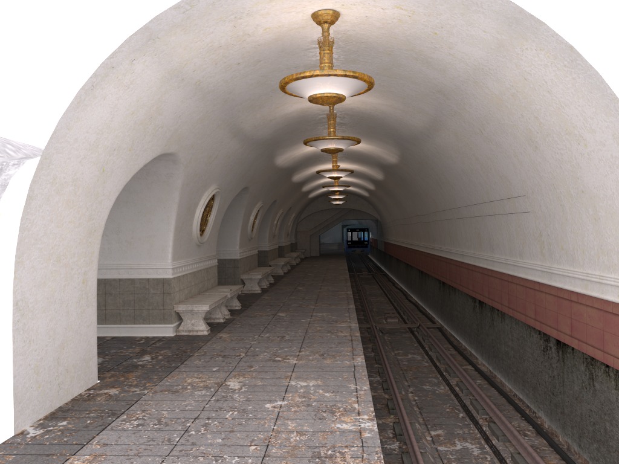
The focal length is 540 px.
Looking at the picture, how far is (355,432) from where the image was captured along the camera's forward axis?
4.60 metres

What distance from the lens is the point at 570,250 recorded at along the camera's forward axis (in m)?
6.35

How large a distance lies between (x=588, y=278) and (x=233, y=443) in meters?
4.17

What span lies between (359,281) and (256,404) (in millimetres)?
22233

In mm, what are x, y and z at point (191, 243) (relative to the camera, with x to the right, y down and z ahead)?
(-2231, 212, 10170)

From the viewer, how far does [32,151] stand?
11.7m

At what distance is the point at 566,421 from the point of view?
22.5ft

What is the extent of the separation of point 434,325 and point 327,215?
20.1m

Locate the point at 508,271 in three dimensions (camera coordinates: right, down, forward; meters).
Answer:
(3.25, 0.65, 8.76)

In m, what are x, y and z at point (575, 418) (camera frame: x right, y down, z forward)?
(3.27, 2.30, 6.60)

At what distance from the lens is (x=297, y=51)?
668cm

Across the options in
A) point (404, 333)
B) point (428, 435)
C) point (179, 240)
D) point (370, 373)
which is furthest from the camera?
point (404, 333)

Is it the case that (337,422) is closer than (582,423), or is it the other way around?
(337,422)

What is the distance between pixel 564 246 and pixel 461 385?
3598 millimetres

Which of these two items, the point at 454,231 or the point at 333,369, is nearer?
the point at 333,369

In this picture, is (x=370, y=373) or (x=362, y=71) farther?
(x=370, y=373)

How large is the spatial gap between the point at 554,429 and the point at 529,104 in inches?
169

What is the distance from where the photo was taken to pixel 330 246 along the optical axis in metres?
56.8

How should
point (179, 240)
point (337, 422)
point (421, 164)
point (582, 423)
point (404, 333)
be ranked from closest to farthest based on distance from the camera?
point (337, 422) → point (582, 423) → point (179, 240) → point (421, 164) → point (404, 333)

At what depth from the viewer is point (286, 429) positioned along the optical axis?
4675 millimetres

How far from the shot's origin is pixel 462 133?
832cm

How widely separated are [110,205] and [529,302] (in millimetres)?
5928

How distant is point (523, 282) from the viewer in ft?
26.5
